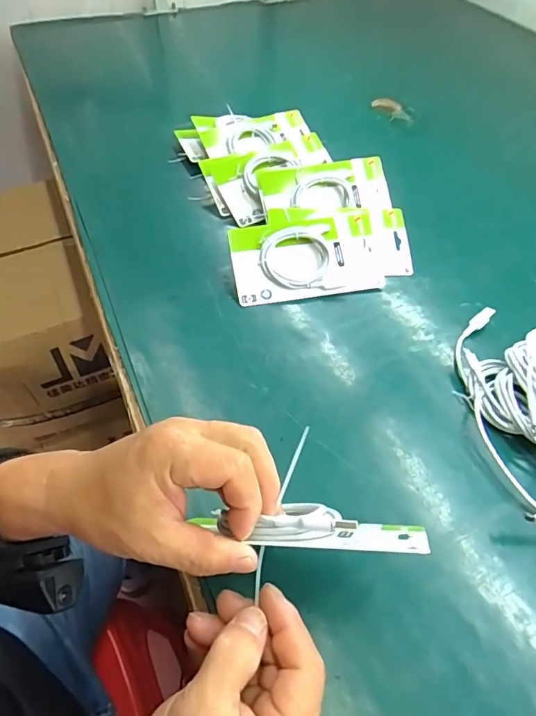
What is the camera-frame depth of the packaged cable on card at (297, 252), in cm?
56.0
